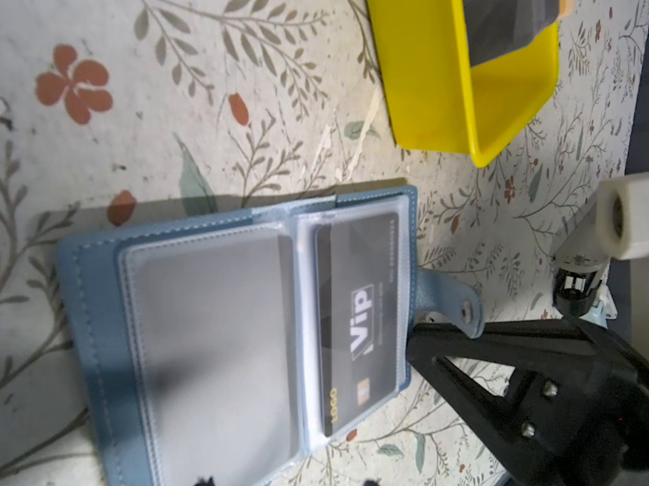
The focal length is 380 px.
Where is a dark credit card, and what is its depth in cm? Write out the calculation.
Location: (356, 245)
Edge pixels: (356, 220), (364, 409)
Size in the image = sqrt((364 - 356)^2 + (409 - 220)^2) = 189 px
Actual size ≈ 8.4 cm
Depth = focal length * actual size / size in the image = 380 * 8.4 / 189 = 16.9 cm
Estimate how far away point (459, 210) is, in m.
0.228
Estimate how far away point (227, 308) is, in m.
0.123
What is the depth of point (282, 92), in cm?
13.3
